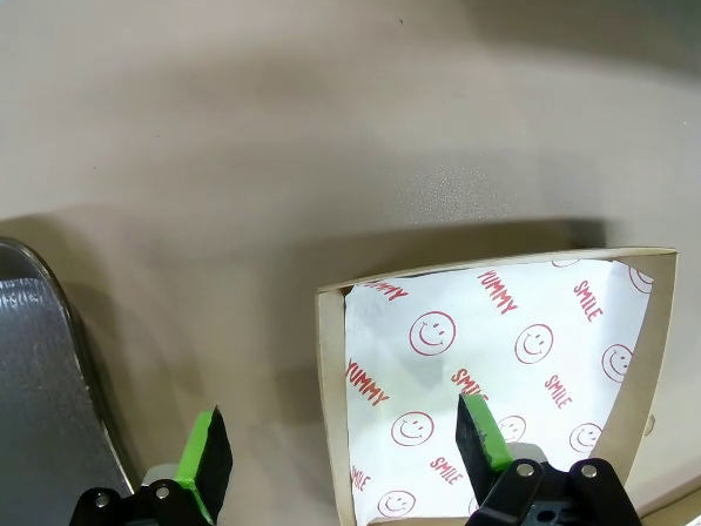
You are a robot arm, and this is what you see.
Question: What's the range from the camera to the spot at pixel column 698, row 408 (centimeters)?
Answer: 19.4 cm

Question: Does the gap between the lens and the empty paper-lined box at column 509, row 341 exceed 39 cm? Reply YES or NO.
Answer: NO

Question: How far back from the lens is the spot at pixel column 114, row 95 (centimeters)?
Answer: 13.0 cm

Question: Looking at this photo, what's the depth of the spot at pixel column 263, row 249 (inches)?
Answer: 5.8 in

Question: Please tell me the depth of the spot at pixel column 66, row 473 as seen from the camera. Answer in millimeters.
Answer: 158 mm

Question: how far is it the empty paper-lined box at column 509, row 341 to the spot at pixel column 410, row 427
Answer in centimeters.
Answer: 5.5 cm

